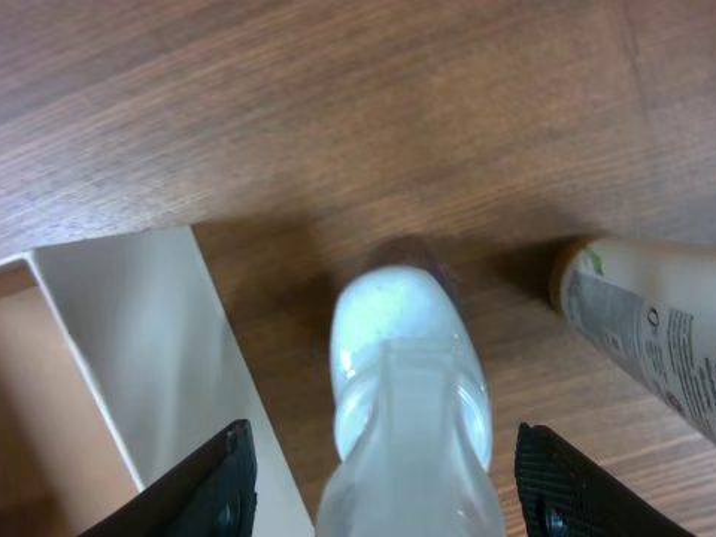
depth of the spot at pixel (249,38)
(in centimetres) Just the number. 23.7
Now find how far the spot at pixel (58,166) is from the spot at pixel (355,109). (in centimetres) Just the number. 15.6
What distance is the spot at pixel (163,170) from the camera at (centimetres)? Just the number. 25.3
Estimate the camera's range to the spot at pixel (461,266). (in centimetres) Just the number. 24.1
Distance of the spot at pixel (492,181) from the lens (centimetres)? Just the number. 23.3
